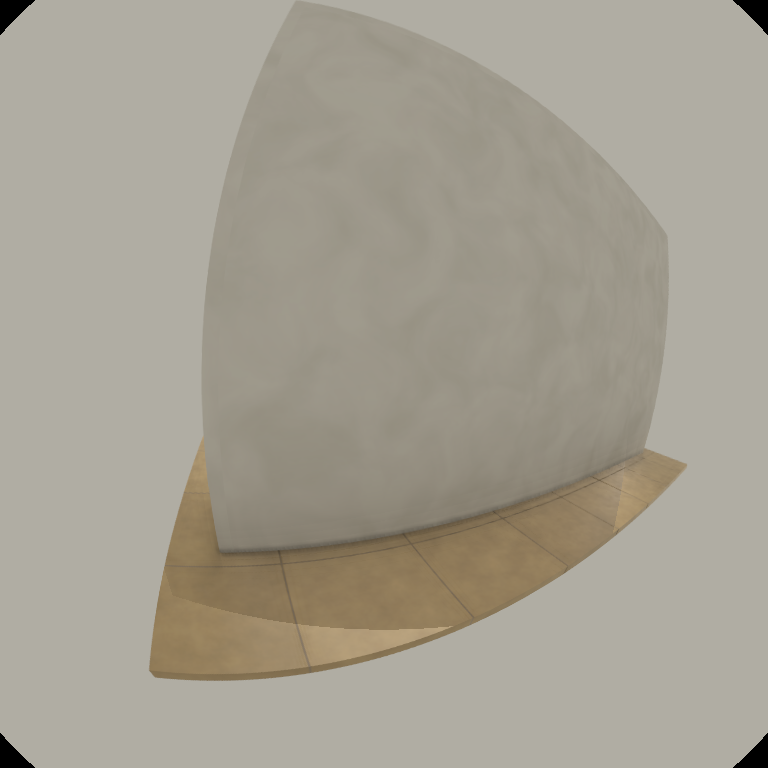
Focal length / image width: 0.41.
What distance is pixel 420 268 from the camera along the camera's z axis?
46.10 inches

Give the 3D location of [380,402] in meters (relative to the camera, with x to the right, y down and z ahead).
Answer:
(-0.014, 0.072, 1.219)

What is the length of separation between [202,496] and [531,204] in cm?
236.9

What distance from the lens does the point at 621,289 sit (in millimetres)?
1862

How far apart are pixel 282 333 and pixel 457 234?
2.718 feet

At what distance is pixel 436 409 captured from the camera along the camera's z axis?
133.4 cm

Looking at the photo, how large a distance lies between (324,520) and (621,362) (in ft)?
7.994

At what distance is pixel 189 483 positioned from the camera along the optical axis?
152.4 centimetres

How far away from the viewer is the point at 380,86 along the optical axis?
916 millimetres

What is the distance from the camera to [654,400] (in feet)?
8.555

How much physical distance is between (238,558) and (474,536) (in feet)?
3.665

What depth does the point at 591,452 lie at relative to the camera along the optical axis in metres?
2.056

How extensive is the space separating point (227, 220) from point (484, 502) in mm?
1791

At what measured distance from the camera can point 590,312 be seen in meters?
1.704

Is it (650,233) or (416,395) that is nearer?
(416,395)

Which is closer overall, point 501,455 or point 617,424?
point 501,455

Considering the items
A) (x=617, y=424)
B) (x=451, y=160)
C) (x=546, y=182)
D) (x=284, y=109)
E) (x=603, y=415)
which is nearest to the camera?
(x=284, y=109)

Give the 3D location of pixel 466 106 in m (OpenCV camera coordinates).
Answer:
(0.410, -1.379, 1.083)

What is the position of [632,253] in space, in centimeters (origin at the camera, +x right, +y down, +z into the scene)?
(210.2, -110.4, 189.4)

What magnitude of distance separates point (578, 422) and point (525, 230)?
4.338 ft

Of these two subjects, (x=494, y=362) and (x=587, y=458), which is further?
(x=587, y=458)

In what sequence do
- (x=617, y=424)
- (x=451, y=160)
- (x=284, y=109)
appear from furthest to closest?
(x=617, y=424)
(x=451, y=160)
(x=284, y=109)

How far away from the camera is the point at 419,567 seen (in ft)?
3.836
